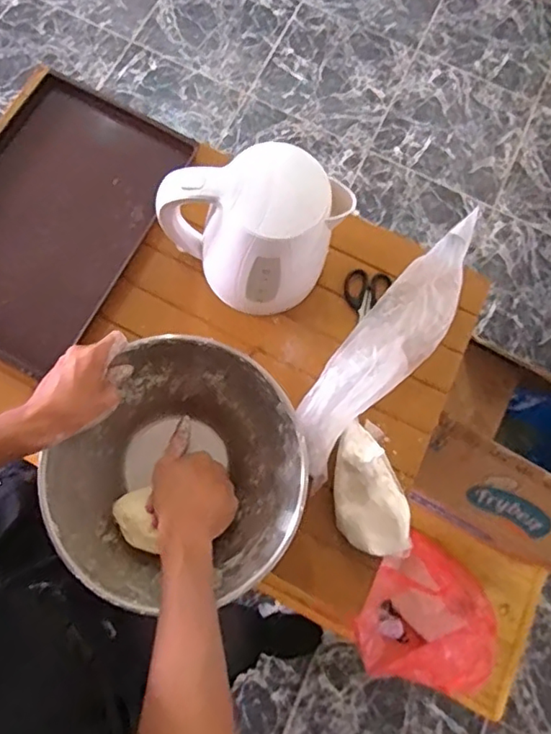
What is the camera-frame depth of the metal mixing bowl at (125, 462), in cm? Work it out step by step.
Opposite edges: (157, 335), (157, 614)
Real span across the line of sight ~ 30.1 cm
Span in pixels = 614 - 335 = 279 px
Focal length ~ 570 px
Depth = focal length * real span / span in pixels = 570 * 30.1 / 279 = 61.5 cm
